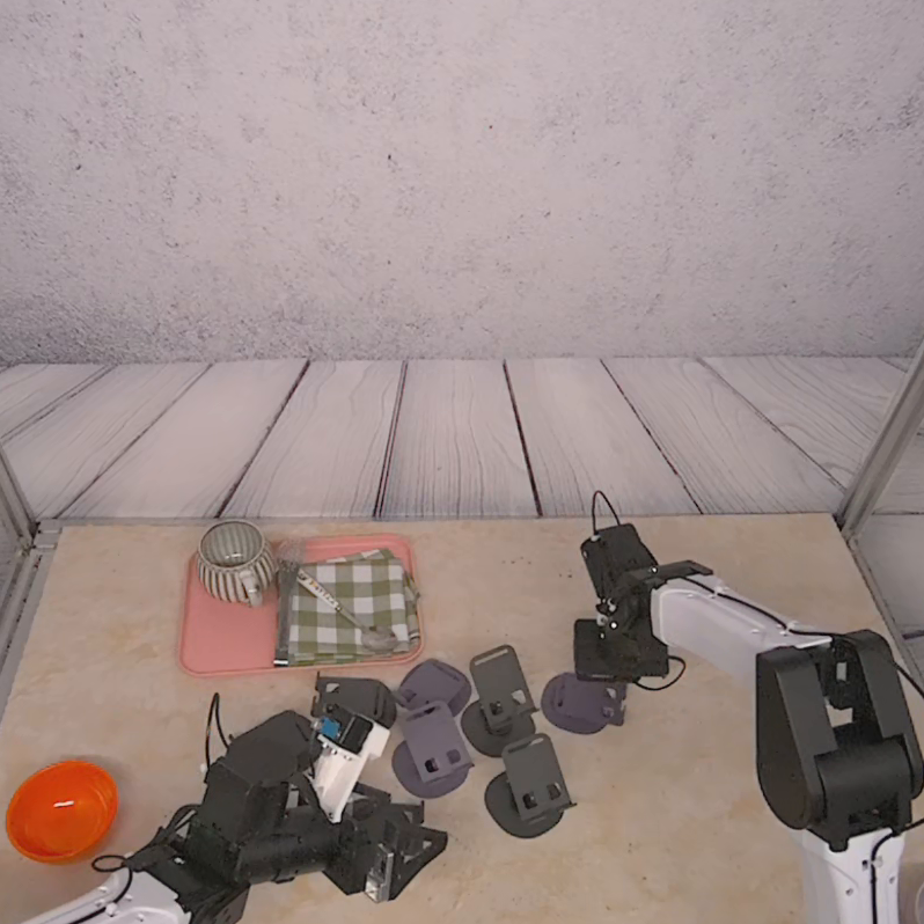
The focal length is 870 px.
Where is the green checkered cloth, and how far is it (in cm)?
(375, 588), 114.4 cm
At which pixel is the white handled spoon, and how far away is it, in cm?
(383, 639), 107.8 cm
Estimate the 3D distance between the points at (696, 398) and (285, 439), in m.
0.54
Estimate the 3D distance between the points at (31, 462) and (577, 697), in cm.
79.0
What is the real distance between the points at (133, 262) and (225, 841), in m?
0.66
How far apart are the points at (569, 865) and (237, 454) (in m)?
0.67
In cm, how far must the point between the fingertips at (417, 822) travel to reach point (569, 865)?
20.1
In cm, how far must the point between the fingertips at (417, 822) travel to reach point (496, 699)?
20.3
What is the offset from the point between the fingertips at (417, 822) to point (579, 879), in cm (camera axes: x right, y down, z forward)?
17.0, 8.1, 8.5
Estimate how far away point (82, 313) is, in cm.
103.0
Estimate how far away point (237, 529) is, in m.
1.15
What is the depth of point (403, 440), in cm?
118.0
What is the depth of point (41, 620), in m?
1.14
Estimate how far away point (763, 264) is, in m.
0.99
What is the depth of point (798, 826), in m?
0.60
